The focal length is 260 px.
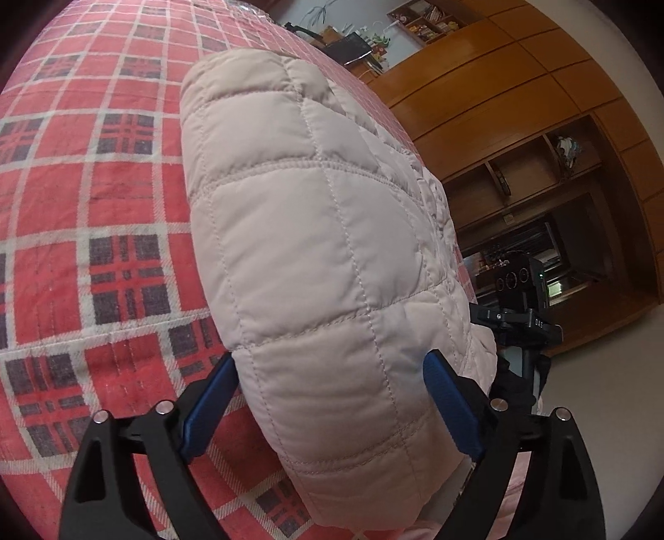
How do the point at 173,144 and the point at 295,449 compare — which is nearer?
the point at 295,449

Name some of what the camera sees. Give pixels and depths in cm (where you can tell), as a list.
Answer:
- red plaid bedspread [96, 200]
- folded quilted jacket [316, 249]: 9.5 cm

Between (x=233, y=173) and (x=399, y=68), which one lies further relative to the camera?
(x=399, y=68)

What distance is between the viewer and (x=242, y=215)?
9.3 centimetres

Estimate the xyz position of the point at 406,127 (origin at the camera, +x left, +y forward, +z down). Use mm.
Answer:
(-521, 1483, -1069)

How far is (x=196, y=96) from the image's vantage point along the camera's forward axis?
0.328 ft

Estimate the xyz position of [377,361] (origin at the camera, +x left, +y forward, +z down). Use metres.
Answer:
(-0.018, 0.098, 0.032)

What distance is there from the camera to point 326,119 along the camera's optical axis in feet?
0.393

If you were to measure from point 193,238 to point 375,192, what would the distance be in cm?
9.2

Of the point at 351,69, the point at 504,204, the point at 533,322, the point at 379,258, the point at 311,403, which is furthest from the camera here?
the point at 351,69

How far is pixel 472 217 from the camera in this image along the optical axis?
148.7 centimetres

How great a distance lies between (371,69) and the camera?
153.3cm

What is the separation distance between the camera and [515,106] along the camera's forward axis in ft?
3.236

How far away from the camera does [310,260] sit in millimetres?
94

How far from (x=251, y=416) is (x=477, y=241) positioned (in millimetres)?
1874

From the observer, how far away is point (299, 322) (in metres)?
0.090

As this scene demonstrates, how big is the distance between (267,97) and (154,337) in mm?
129

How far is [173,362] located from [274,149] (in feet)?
0.342
